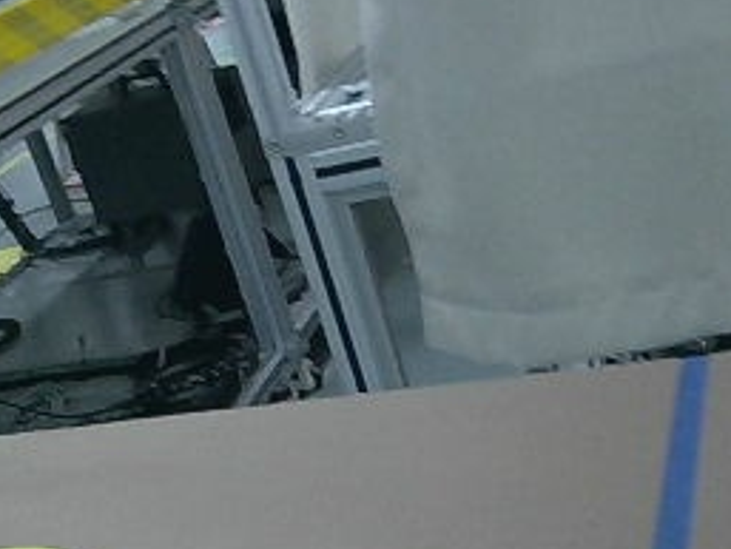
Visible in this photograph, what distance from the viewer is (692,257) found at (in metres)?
0.664

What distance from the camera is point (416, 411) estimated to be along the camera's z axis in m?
0.512

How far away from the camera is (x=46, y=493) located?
549mm

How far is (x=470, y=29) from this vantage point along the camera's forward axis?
65.4 cm

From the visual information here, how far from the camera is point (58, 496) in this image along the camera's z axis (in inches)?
21.50

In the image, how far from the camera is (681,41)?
0.621 m

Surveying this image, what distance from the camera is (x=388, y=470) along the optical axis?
1.546 ft

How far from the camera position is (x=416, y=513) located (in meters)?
0.439

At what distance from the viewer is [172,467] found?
1.735ft
